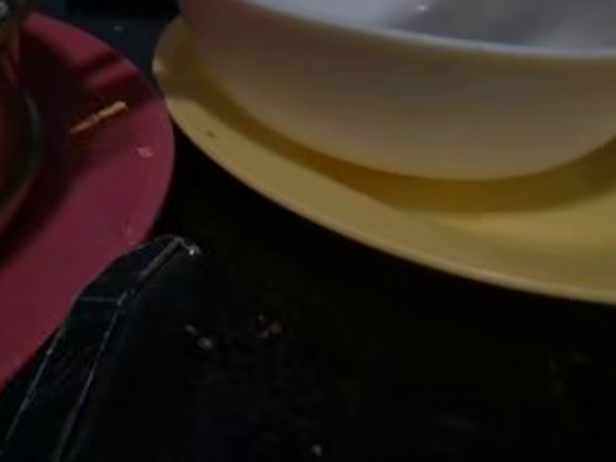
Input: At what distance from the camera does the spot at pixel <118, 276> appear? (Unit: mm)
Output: 89 millimetres.
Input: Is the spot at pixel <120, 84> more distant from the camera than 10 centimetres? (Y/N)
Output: Y.
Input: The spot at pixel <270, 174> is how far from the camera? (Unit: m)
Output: 0.160 metres.
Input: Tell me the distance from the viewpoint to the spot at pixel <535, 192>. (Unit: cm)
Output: 19.6 centimetres.
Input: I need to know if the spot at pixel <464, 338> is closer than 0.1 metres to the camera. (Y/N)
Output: N.
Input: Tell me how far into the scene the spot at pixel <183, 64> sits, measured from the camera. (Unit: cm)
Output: 20.4 centimetres.
